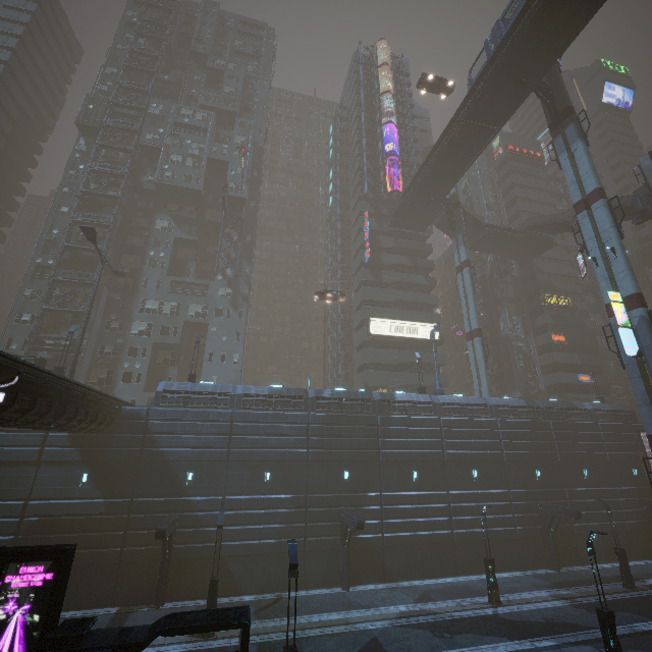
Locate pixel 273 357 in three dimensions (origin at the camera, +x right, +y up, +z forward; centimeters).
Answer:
(-1062, -629, 6600)

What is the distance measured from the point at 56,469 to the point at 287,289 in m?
55.5

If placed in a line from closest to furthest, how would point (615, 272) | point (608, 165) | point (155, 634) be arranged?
point (155, 634) → point (615, 272) → point (608, 165)

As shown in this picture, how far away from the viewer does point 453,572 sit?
25.4m

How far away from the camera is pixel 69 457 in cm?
2188

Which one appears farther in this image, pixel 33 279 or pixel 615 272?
pixel 33 279

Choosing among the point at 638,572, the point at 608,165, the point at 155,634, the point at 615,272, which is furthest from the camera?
the point at 608,165

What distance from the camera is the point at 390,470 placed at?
26.9 metres

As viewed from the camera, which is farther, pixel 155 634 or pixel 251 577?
pixel 251 577

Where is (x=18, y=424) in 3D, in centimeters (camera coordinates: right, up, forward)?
(-1407, -450, 1493)

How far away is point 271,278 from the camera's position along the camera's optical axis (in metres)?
73.4

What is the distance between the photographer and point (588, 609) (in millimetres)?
20219

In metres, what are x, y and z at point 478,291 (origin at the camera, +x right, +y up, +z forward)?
(26.03, 5.83, 55.72)

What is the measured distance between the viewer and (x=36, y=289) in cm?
3812

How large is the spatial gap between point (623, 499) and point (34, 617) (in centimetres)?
4338

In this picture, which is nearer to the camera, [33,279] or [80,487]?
[80,487]

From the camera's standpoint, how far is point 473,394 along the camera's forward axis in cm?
5475

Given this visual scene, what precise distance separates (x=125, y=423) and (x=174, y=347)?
1876cm

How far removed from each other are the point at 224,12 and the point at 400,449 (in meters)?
82.9

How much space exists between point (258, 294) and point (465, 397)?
53.6 m

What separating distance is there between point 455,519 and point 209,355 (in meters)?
31.1

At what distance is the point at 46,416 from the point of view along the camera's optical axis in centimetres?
1507

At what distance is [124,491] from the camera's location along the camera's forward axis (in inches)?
872
